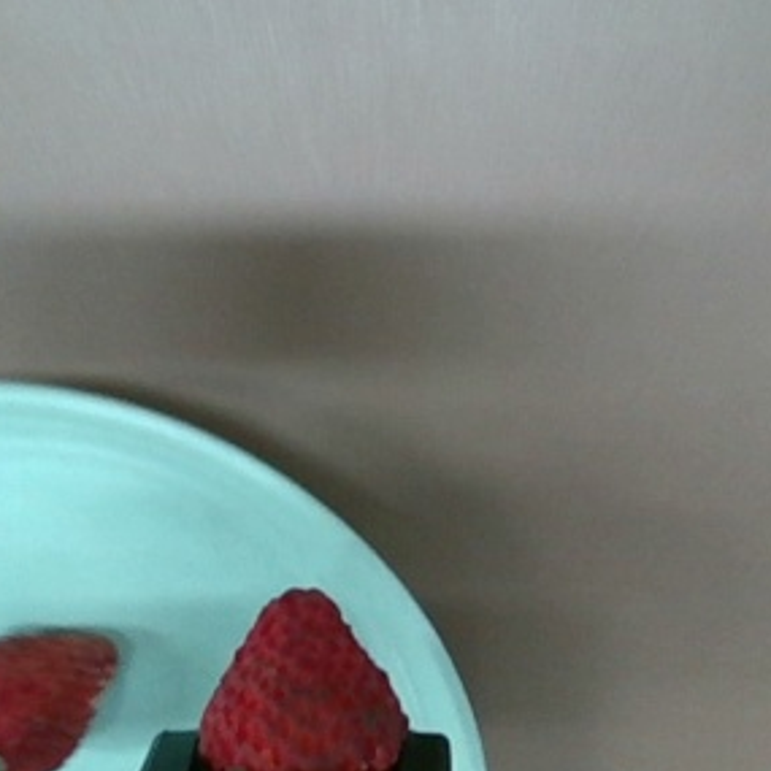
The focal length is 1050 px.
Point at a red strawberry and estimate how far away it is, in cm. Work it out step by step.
Location: (304, 726)
Endpoints: (201, 733), (404, 733)
Span in the image = 404 - 201 = 203 px
True span ≈ 2.9 cm
Distance = focal length × true span / span in the image = 1050 × 2.9 / 203 = 15.0 cm
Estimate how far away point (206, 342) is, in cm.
21.4
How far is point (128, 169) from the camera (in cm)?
20.5
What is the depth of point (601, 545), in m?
0.227
